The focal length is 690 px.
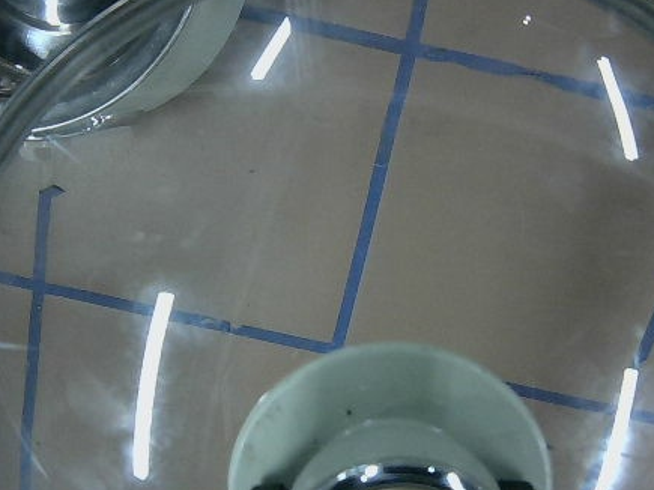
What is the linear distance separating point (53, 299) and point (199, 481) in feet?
0.626

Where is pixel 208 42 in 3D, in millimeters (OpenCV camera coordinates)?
(-70, -119, 415)

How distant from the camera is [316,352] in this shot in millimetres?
556

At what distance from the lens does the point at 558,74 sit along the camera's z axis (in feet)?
1.583

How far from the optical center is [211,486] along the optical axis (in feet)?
1.889

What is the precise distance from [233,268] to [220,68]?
14.9 cm

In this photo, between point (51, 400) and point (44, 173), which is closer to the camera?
point (44, 173)

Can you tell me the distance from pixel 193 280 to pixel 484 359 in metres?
0.239

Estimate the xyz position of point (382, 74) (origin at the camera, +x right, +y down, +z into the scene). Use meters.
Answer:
(0.039, -0.120, 0.491)

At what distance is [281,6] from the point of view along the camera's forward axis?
1.585ft

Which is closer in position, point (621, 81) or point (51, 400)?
point (621, 81)

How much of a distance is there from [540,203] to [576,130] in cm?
5.8

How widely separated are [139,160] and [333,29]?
0.562 ft

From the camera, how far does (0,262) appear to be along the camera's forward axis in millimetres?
552

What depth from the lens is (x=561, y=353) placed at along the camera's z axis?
1.778 ft

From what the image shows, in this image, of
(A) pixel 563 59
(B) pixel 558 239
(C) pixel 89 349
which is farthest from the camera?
(C) pixel 89 349

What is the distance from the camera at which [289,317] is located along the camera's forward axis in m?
0.549

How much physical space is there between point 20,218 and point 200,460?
241 mm

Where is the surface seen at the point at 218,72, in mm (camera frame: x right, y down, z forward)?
(-77, -122, 499)

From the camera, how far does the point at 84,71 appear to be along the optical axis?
166mm

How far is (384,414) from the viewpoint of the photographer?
13.8cm

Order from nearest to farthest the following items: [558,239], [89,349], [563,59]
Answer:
[563,59], [558,239], [89,349]

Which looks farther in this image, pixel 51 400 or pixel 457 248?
pixel 51 400
